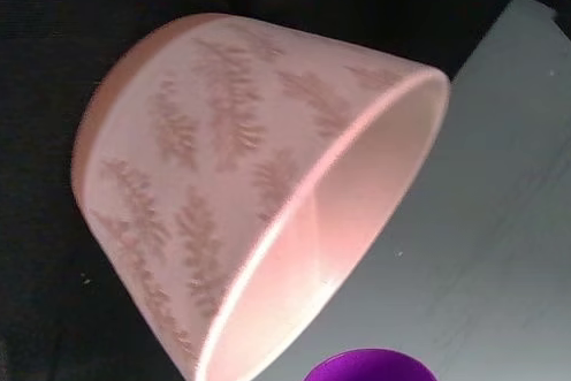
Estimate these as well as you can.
Tell me if the wide pale pinkish-white bowl is wider than 9 inches.
A: Yes
B: No
B
Depth of the wide pale pinkish-white bowl from the viewer?
A: 2.2 inches
B: 14.7 inches
C: 4.1 inches
D: 7.8 inches
C
